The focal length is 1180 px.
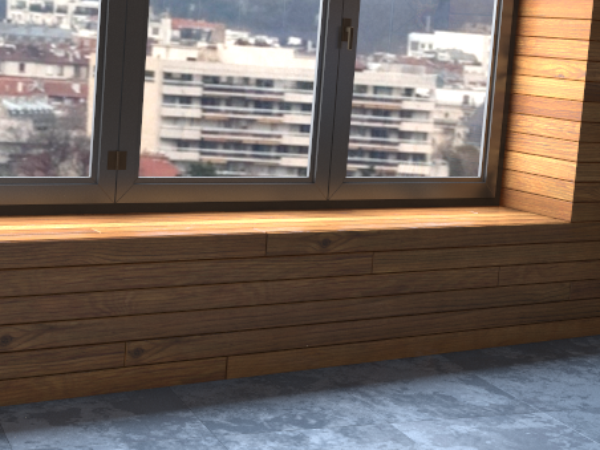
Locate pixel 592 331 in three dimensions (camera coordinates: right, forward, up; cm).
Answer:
(134, 533, -49)

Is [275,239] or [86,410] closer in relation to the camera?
[86,410]

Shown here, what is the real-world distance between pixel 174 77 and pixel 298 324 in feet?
3.41

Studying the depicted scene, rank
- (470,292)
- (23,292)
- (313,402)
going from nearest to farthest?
1. (23,292)
2. (313,402)
3. (470,292)

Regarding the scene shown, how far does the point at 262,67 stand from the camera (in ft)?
15.3

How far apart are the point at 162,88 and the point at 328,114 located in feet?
2.49

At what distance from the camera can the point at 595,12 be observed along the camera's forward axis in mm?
4996

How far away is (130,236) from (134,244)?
30 millimetres

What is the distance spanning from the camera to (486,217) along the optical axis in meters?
5.09

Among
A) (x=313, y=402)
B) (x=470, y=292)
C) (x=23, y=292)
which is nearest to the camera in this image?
(x=23, y=292)

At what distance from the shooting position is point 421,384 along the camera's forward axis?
438 cm

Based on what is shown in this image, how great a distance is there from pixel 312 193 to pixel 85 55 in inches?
44.8

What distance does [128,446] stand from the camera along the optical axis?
353 centimetres

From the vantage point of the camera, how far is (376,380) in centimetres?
439

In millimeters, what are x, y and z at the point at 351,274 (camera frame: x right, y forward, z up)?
(196, 4500, -187)

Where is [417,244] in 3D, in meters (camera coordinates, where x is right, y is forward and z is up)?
(0.47, 4.66, -0.08)

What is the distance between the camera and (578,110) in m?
5.07

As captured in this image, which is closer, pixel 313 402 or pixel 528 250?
pixel 313 402

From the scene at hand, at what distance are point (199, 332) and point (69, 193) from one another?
70 cm

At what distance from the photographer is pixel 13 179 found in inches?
165

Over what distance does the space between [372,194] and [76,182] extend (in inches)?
52.9

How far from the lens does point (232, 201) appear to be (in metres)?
4.69

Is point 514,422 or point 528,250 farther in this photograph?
point 528,250
